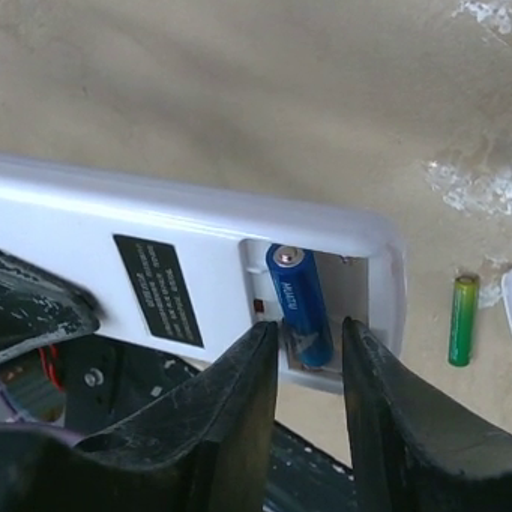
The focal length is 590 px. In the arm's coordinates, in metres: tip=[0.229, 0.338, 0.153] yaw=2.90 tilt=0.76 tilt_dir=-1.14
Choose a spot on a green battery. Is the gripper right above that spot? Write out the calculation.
Green battery: pixel (467, 286)
Going straight down, the gripper lands at: (305, 332)
Gap right in the picture ≈ 0.003 m
Gap up in the picture ≈ -0.028 m, ignoring height (the point only appears above the landing spot because of the viewpoint)
Picture right, in the arm's axes = (cos(yaw), sin(yaw)) = (cos(2.90), sin(2.90)) = (-0.971, 0.239)
Picture up, in the arm's axes = (-sin(yaw), cos(yaw)) = (-0.239, -0.971)
Move = gap right × picture right + gap up × picture up = 0.003 × (-0.971, 0.239) + (-0.028) × (-0.239, -0.971) = (0.004, 0.028) m
New position = tip + move = (0.229, 0.338) + (0.004, 0.028) = (0.233, 0.366) m
Length of the move = √(0.004² + 0.028²) = 0.028 m
Lined up (within 0.02 m)? 0.028 ≥ 0.02, so no
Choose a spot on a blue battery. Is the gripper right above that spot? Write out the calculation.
Blue battery: pixel (290, 266)
Going straight down, the gripper lands at: (305, 332)
Gap right in the picture ≈ 0.007 m, ignoring height (the point only appears left of the landing spot because of the viewpoint)
Gap up in the picture ≈ 0.024 m
Picture right, in the arm's axes = (cos(yaw), sin(yaw)) = (cos(2.90), sin(2.90)) = (-0.971, 0.239)
Picture up, in the arm's axes = (-sin(yaw), cos(yaw)) = (-0.239, -0.971)
Move = gap right × picture right + gap up × picture up = 0.007 × (-0.971, 0.239) + 0.024 × (-0.239, -0.971) = (-0.013, -0.022) m
New position = tip + move = (0.229, 0.338) + (-0.013, -0.022) = (0.216, 0.316) m
Length of the move = √((-0.013)² + (-0.022)²) = 0.026 m
Lined up (within 0.02 m)? 0.026 ≥ 0.02, so no
